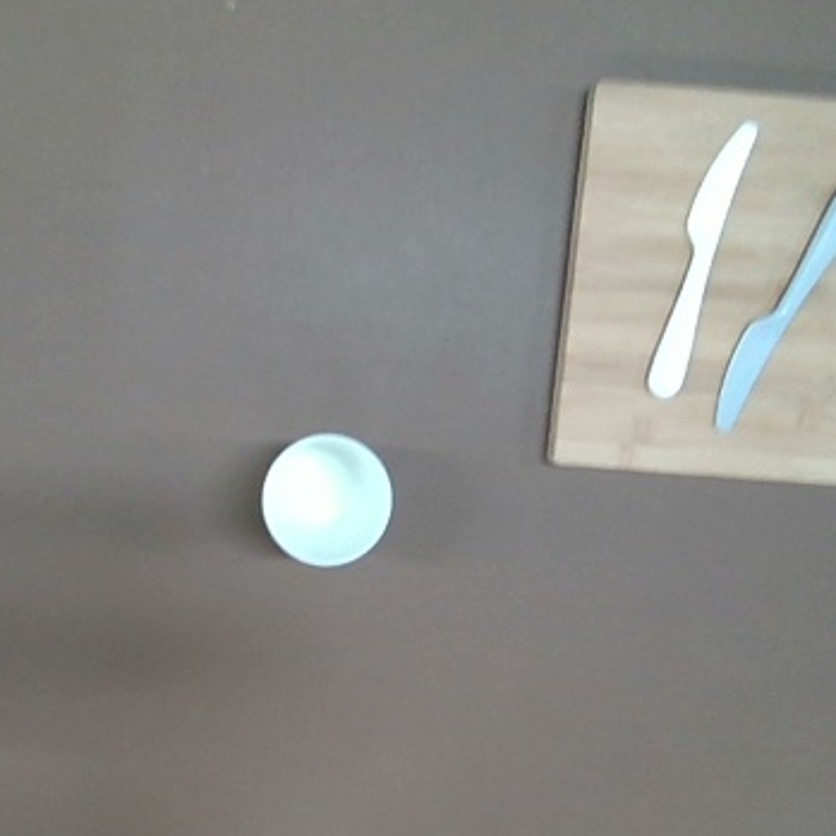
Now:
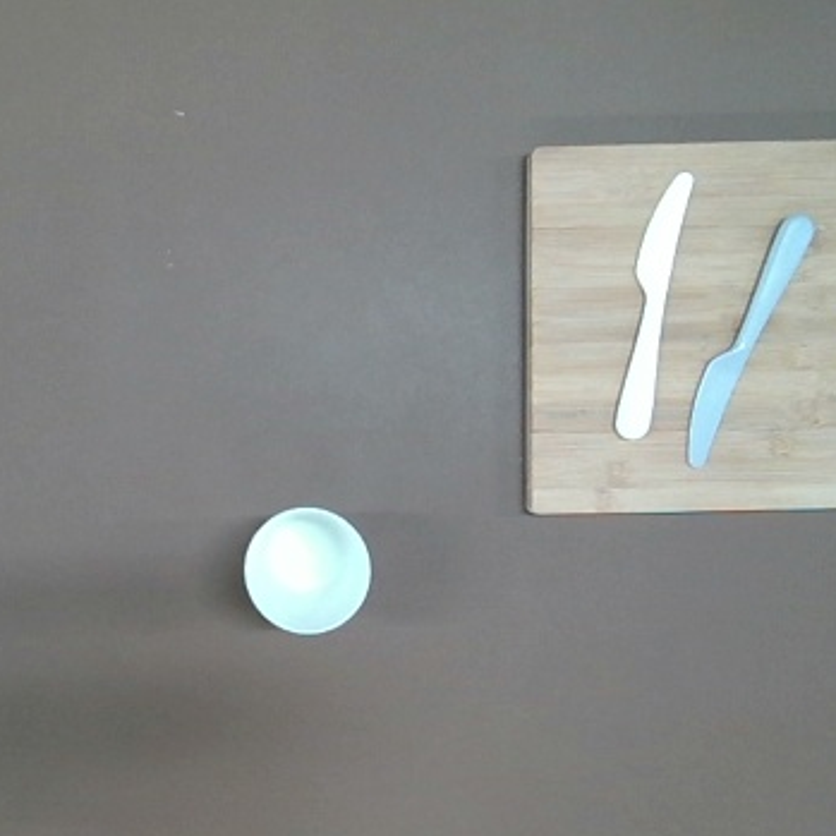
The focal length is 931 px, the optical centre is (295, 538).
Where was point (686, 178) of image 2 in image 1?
[749, 131]
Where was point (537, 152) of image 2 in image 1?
[601, 86]
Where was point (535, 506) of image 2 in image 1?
[557, 455]
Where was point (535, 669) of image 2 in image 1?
[539, 620]
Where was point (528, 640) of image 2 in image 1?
[535, 591]
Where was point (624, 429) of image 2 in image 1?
[655, 386]
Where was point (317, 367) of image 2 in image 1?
[350, 292]
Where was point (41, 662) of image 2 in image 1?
[38, 572]
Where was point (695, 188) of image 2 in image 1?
[758, 142]
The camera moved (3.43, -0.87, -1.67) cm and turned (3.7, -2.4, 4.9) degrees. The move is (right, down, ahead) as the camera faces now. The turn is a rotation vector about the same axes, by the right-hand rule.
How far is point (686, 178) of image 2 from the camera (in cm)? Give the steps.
In image 1: (749, 131)
Lens distortion: small
Without the rotation = (749, 131) rotated by (-3.7, 2.4, -4.9) degrees = (751, 155)
Shift in x = 751 − 686 = 65 px
Pixels from centre = 751 − 295 = 456 px
Depth = (focal length × move right − pixels from centre × move ahead) ÷ shift = (931 × 3.43 − 456 × (-1.67)) ÷ 65 = (3193.33 − (-761.52)) ÷ 65 = 3954.85 ÷ 65 = 60.8 cm
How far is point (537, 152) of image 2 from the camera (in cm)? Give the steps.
In image 1: (601, 86)
Lens distortion: small
Without the rotation = (601, 86) rotated by (-3.7, 2.4, -4.9) degrees = (598, 127)
Shift in x = 598 − 537 = 61 px
Pixels from centre = 598 − 295 = 303 px
Depth = (focal length × move right − pixels from centre × move ahead) ÷ shift = (931 × 3.43 − 303 × (-1.67)) ÷ 61 = (3193.33 − (-506.01)) ÷ 61 = 3699.34 ÷ 61 = 60.6 cm
